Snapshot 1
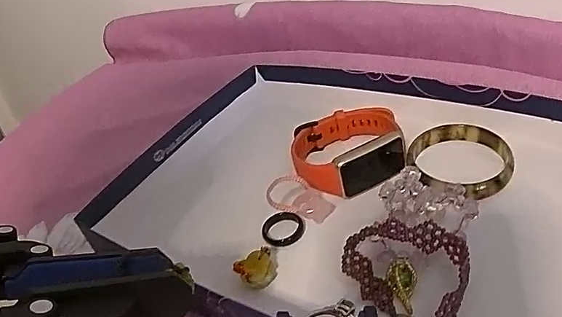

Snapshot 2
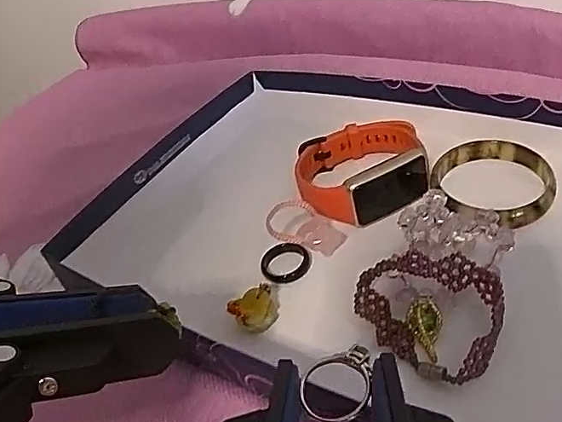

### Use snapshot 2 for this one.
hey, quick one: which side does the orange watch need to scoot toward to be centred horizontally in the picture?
Left

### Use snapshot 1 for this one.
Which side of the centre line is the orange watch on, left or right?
Right

